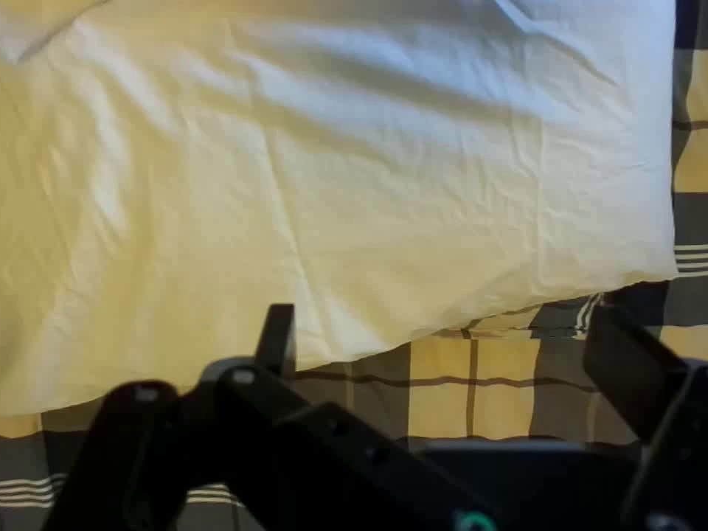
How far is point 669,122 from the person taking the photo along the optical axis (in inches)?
15.47

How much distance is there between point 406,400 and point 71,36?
1.567 ft

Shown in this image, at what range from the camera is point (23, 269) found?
39.1cm

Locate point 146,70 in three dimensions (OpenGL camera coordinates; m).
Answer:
(-0.130, 0.122, -0.334)

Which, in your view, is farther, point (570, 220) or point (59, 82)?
point (570, 220)

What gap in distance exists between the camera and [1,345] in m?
0.419

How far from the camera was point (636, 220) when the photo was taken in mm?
403

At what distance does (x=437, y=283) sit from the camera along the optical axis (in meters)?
0.401

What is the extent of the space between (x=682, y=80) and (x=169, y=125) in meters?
0.489

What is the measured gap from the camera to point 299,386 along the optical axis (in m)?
0.616

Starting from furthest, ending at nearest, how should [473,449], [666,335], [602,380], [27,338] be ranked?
[666,335], [27,338], [602,380], [473,449]

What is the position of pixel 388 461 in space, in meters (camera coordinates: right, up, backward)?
(0.005, -0.030, -0.083)

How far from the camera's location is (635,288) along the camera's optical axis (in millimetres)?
602

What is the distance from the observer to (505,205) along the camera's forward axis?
0.371m

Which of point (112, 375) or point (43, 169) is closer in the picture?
point (43, 169)

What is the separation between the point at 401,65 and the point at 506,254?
151 millimetres

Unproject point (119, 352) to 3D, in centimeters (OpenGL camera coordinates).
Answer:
(-17.9, -6.7, -40.6)

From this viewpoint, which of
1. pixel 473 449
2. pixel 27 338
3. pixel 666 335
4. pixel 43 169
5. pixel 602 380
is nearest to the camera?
pixel 473 449

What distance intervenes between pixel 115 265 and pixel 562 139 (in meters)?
0.317

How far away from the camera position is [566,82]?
1.136 ft

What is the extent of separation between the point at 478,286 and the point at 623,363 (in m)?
0.263

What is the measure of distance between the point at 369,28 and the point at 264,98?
0.077 metres

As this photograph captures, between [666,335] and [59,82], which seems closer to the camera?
[59,82]
